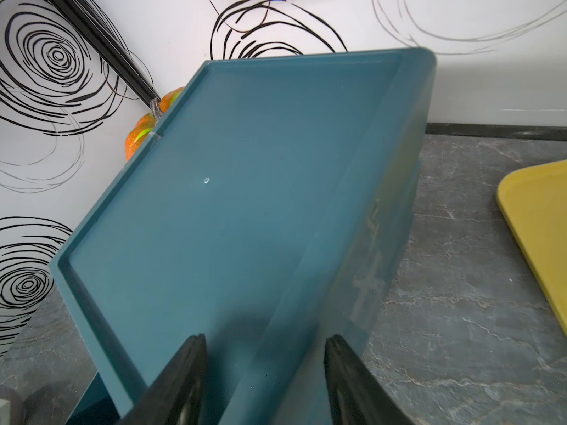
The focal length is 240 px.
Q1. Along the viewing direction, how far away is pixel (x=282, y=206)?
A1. 0.124 m

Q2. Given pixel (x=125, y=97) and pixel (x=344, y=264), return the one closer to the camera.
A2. pixel (x=344, y=264)

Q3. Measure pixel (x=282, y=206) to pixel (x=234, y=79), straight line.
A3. 0.127 m

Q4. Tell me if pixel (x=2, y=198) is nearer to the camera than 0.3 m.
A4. nope

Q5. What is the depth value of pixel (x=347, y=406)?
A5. 0.075 m

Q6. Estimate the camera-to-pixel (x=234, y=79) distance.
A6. 0.192 m

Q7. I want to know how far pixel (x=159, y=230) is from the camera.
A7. 0.147 m

